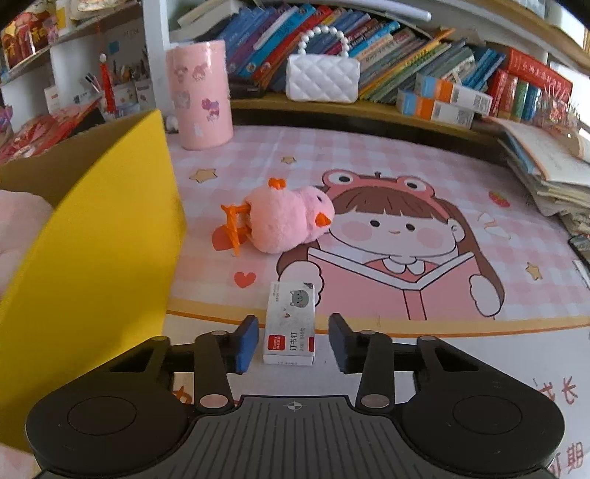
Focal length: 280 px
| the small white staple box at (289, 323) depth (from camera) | 16.2 centimeters. |
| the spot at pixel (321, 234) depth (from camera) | 22.6 centimeters. |
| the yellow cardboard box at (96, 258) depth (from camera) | 10.2 centimeters. |
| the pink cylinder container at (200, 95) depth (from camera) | 31.2 centimeters. |
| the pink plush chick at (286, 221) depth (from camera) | 20.1 centimeters. |
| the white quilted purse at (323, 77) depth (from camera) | 38.7 centimeters. |
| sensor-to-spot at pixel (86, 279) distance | 9.4 centimeters. |
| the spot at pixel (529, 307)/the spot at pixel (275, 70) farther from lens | The spot at pixel (275, 70). |
